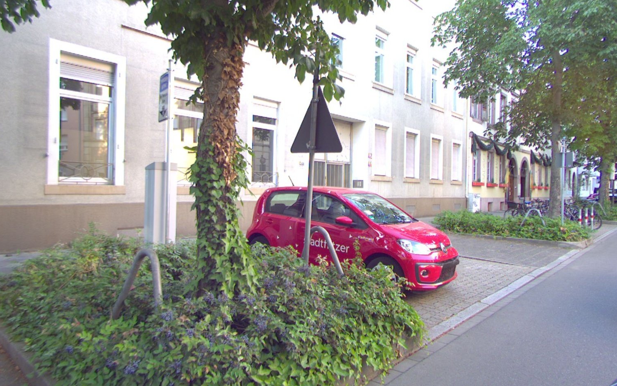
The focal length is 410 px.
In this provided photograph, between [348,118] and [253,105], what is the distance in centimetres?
502

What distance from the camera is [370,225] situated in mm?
5732

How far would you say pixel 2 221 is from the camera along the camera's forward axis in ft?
22.5

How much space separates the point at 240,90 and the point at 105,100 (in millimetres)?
6142

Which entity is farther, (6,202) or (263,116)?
(263,116)

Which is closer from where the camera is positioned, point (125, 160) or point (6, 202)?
point (6, 202)

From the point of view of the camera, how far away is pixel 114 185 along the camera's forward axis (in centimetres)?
831

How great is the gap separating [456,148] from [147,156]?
84.3ft

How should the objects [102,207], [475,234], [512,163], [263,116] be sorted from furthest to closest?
[512,163] → [263,116] → [475,234] → [102,207]

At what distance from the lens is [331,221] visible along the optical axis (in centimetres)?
616

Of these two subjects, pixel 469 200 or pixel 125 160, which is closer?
pixel 125 160

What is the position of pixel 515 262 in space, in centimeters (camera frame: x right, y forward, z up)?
(430, 868, -139)

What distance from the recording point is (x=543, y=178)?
35947 mm

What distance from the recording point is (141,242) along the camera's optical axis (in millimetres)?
5953

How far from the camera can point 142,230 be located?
5639mm

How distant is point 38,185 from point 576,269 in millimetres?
10256

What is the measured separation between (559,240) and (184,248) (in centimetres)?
994

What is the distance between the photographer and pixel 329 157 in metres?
14.6

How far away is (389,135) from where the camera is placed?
1656 centimetres

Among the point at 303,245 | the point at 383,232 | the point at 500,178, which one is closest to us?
the point at 383,232

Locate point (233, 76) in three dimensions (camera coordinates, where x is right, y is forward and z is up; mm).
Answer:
(-610, 3248, 903)

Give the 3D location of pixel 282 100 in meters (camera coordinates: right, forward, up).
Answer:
(-0.76, 11.64, 2.57)

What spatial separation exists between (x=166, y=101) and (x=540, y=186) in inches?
1281
